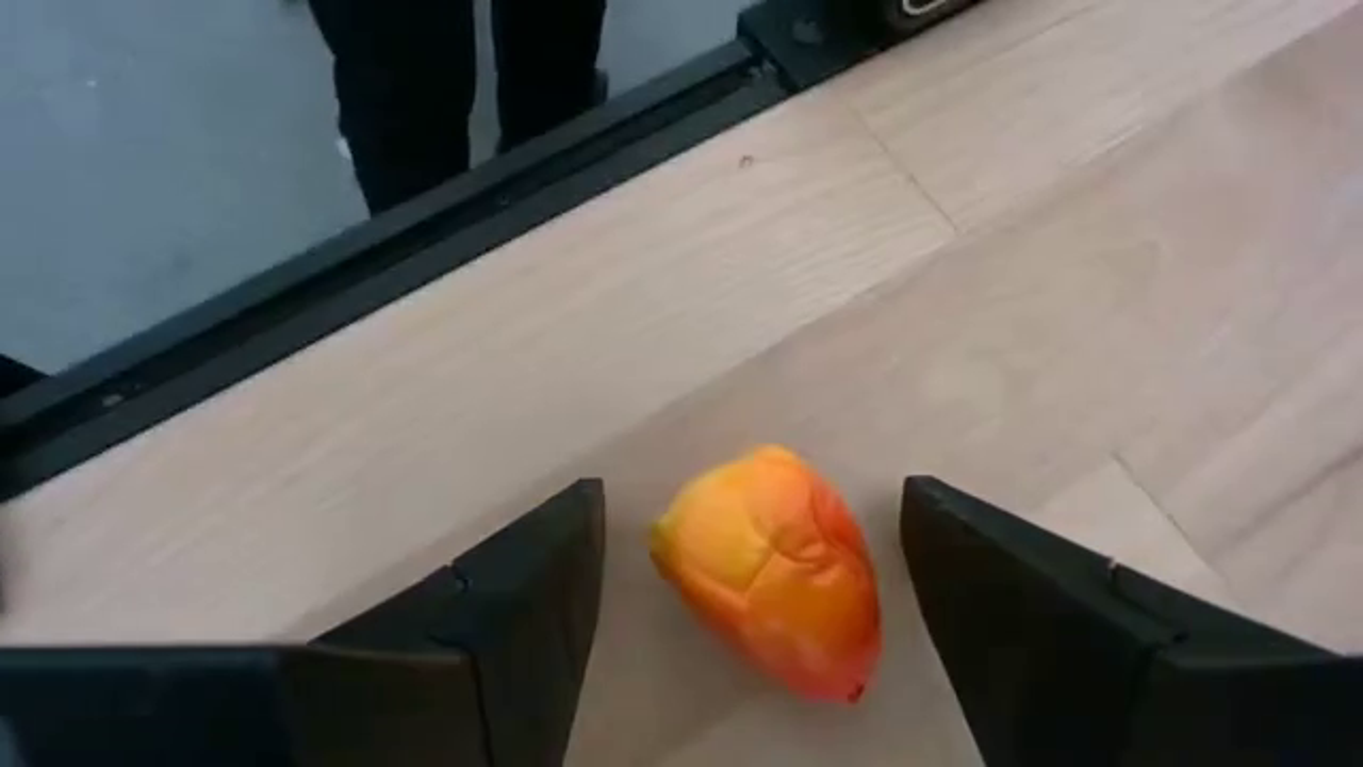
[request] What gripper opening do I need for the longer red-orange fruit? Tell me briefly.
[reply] 0.9 inches
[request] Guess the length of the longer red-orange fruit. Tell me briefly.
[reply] Looks like 1.3 inches.
